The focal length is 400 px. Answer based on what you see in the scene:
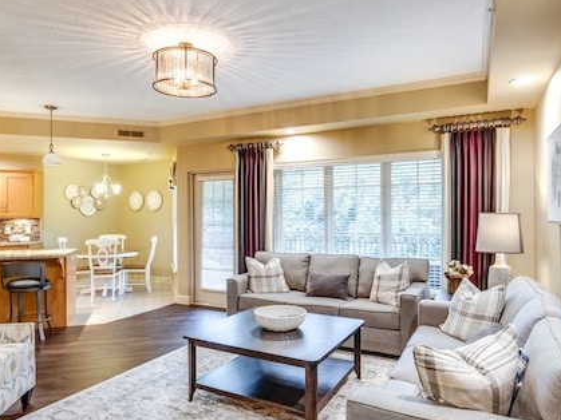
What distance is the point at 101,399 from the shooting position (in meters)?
2.96

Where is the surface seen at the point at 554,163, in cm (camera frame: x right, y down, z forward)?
(191, -32, 282)

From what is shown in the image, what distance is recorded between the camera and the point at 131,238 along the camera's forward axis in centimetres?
902

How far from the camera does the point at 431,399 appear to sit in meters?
1.68

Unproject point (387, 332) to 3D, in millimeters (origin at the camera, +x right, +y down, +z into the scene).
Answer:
(1025, 1178, 3827)

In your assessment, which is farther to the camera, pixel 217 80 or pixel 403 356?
pixel 217 80

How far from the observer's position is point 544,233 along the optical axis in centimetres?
362

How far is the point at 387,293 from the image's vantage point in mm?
4082

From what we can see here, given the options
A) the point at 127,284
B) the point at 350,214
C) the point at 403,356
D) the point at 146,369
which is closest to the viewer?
the point at 403,356

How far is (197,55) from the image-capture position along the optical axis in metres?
3.11

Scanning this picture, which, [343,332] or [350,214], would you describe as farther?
[350,214]

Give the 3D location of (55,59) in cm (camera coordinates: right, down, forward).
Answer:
(-200, -134, 351)

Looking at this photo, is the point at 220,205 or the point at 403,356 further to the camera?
the point at 220,205

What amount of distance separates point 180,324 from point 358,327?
8.88 ft

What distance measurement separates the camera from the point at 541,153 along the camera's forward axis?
12.1ft

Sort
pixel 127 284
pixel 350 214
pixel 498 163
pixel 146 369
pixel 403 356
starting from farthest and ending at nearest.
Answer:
pixel 127 284 > pixel 350 214 > pixel 498 163 > pixel 146 369 > pixel 403 356

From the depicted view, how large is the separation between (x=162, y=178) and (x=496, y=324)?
7.27m

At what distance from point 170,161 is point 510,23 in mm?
7164

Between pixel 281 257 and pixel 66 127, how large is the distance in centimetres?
361

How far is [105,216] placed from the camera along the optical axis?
349 inches

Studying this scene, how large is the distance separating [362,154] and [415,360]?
3.60 metres

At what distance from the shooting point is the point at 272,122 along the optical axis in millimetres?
5134

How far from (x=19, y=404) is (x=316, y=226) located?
368cm
